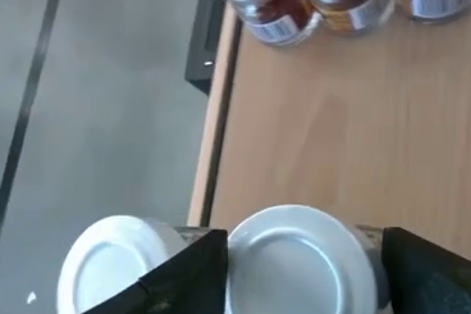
Is the strip of image to the left of the white cap near (128, 242) narrower than the strip to its right?
yes

Which vertical edge of the frame is the closest one to the white cap near (128, 242), right or left?
left

